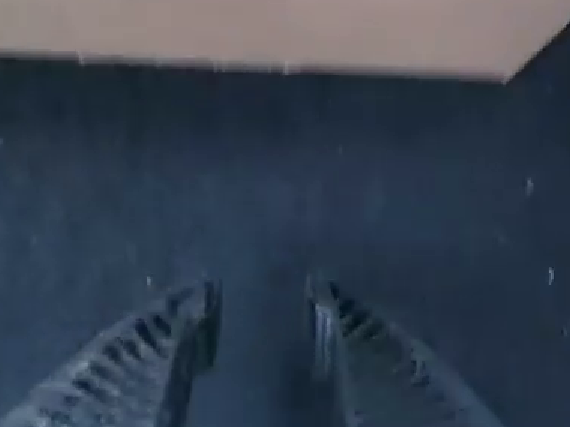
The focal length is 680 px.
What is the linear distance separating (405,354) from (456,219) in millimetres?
55

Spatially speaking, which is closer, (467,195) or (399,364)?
(399,364)

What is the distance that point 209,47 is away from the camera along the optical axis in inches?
5.95

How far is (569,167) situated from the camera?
0.515ft

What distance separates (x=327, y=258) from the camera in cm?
15.2

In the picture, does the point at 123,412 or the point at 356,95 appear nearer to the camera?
the point at 123,412

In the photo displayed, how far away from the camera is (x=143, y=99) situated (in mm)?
156

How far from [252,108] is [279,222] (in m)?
0.027

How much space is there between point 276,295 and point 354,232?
0.022 m

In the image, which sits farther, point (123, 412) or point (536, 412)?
point (536, 412)

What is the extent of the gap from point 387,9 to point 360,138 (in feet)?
0.111

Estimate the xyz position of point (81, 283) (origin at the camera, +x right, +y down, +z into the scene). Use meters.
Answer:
(-0.045, 0.015, 0.150)

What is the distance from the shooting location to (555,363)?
150 mm

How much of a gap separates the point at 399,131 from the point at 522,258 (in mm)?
40

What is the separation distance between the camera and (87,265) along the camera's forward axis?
15.0 centimetres

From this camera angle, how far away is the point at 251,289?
0.495ft

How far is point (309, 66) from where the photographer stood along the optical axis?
6.26 inches

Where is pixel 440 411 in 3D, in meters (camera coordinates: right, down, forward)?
(0.021, 0.027, 0.095)

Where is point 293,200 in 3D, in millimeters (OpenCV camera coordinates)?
(2, -3, 154)

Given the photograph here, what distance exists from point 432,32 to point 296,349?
74mm

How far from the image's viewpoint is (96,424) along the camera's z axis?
9.2 cm
